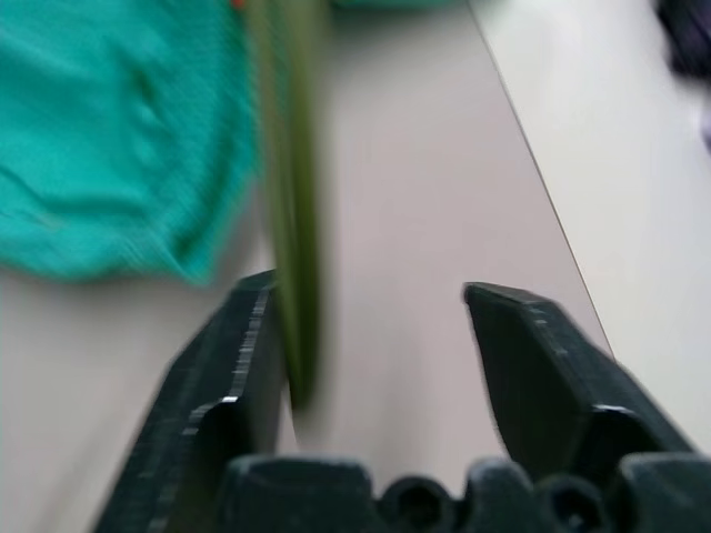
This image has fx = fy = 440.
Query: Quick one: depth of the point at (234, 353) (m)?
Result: 0.064
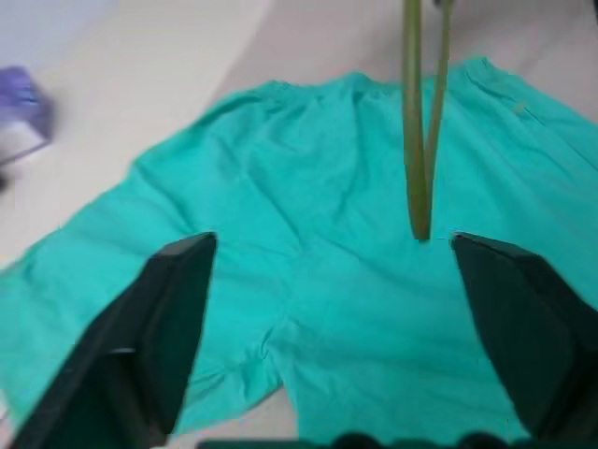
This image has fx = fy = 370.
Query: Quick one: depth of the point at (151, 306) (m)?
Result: 0.067
